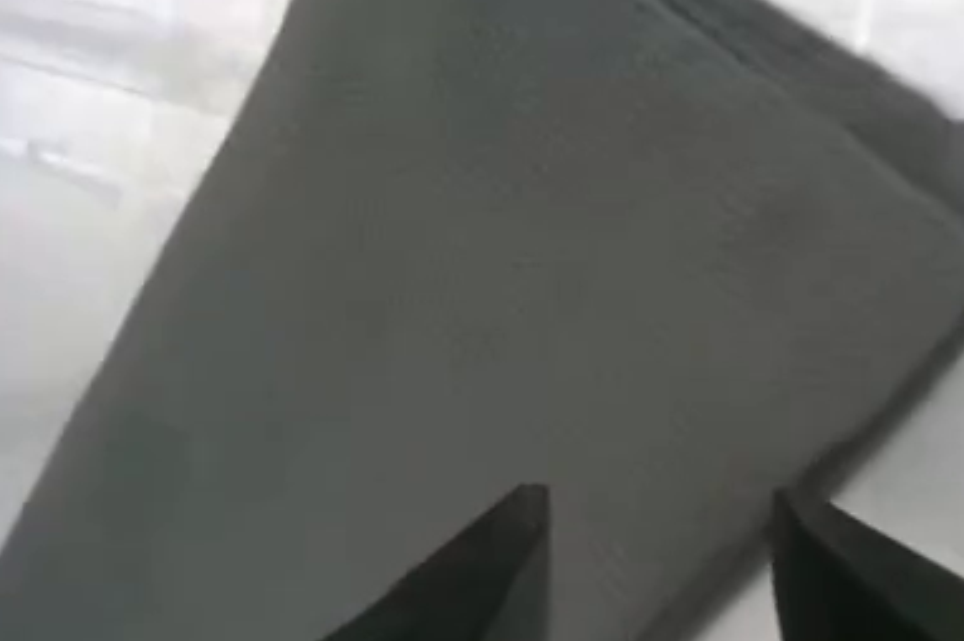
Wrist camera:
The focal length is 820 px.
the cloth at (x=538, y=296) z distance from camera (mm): 197
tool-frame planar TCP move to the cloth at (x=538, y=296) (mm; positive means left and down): (23, -5)
